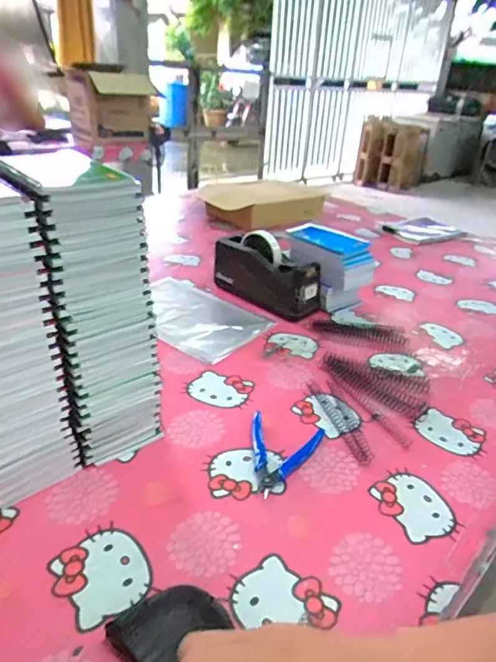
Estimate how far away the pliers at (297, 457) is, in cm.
53.0
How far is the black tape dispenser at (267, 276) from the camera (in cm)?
84.3
